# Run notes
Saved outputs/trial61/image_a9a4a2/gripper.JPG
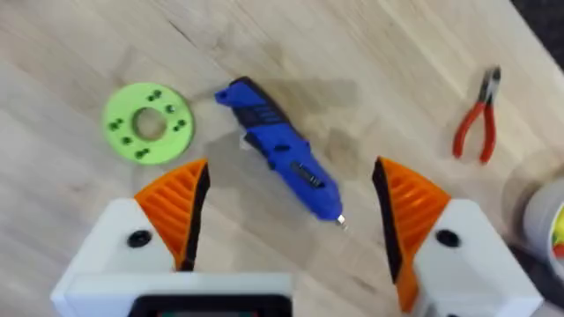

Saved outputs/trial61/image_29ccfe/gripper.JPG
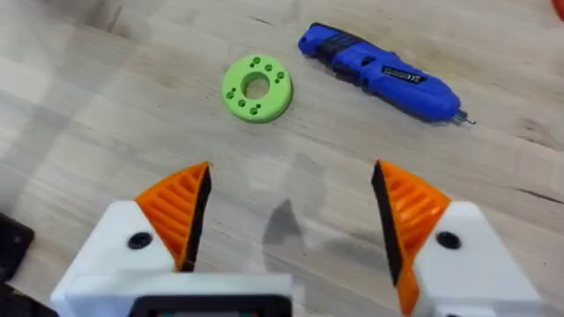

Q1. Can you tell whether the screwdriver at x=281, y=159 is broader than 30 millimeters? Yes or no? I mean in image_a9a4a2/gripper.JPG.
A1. Yes.

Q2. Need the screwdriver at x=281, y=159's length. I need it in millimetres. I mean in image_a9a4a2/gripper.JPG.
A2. 206 millimeters.

